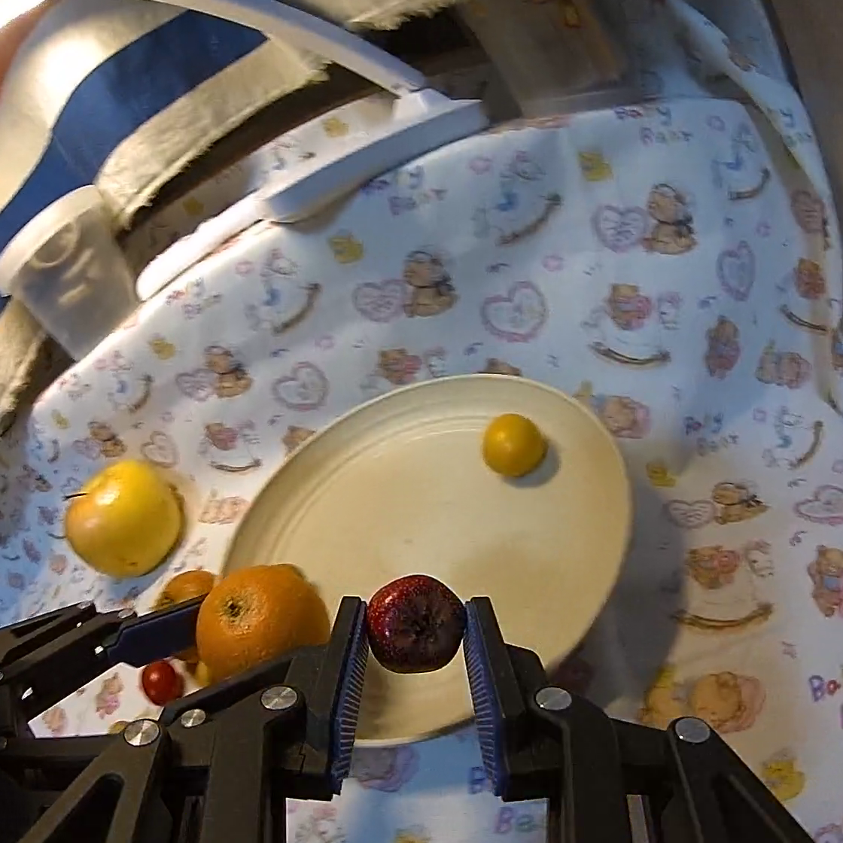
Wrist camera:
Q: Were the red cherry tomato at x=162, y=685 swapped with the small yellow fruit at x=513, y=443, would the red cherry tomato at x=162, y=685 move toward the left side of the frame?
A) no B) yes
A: A
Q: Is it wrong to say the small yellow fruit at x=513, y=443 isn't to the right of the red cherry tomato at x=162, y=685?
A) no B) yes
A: B
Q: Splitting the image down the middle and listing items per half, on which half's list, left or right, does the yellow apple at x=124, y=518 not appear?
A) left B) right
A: B
